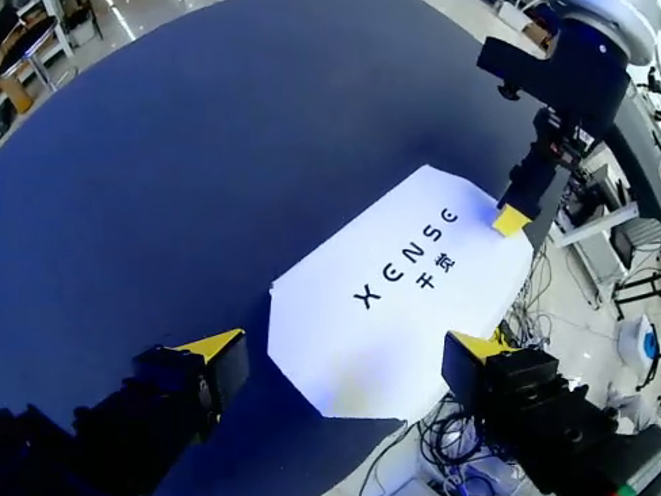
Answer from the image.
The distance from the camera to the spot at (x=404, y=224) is 26.3 centimetres.
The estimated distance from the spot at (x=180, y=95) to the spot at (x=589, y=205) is 209.0 centimetres.
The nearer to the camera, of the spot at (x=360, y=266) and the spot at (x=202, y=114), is the spot at (x=360, y=266).
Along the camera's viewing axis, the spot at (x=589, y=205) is 125.7 centimetres out.
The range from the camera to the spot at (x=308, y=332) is 21.7 centimetres.
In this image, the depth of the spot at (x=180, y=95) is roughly 29.3 centimetres.
